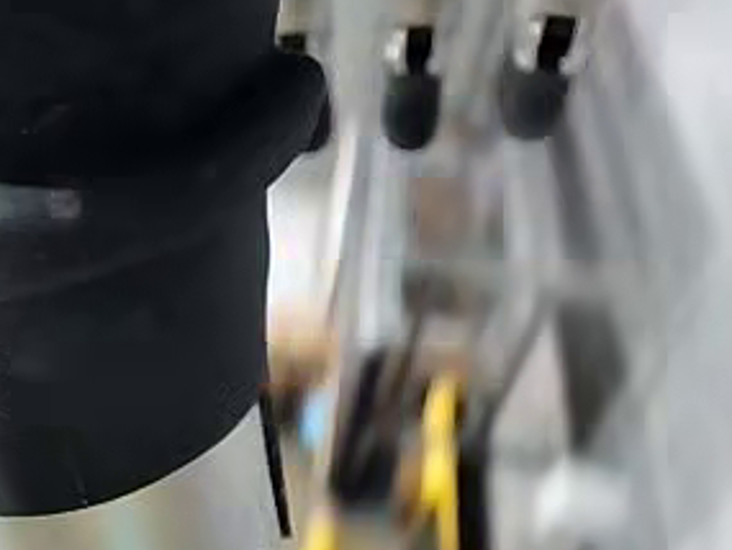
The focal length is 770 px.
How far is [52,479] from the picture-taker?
0.059 meters

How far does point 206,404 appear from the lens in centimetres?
6.1

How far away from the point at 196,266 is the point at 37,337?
12 millimetres

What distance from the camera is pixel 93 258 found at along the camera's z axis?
5.0 centimetres

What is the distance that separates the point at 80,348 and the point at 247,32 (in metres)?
0.025

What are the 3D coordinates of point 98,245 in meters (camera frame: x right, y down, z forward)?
(-0.017, -0.002, 0.050)

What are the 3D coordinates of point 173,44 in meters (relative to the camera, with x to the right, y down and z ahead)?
(-0.012, -0.015, 0.049)

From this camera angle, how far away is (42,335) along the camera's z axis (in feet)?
0.174

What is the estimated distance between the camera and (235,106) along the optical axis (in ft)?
0.179

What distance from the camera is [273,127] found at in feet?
0.183

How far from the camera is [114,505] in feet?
0.202

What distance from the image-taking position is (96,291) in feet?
0.171

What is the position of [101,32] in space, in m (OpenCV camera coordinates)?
(-0.016, -0.015, 0.046)

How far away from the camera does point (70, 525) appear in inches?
2.44
